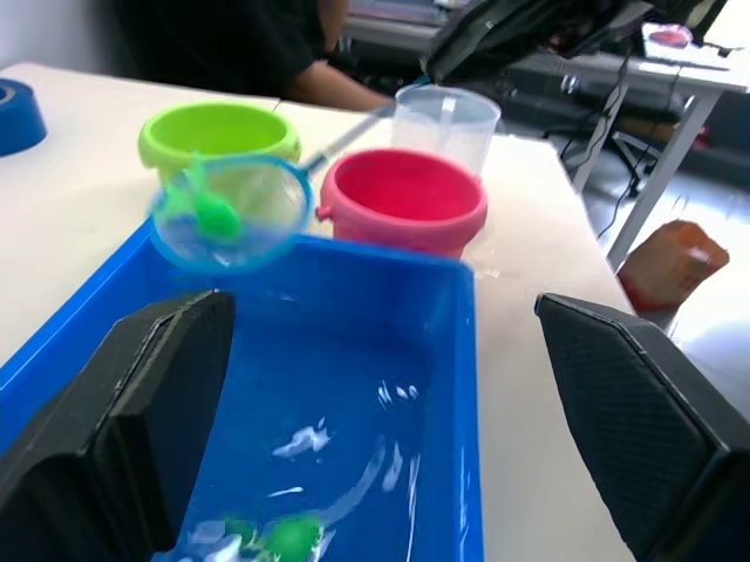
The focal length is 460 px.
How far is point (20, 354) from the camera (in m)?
0.180
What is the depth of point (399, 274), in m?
0.262
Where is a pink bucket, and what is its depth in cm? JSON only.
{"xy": [420, 182], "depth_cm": 33.9}
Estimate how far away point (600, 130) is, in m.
1.724
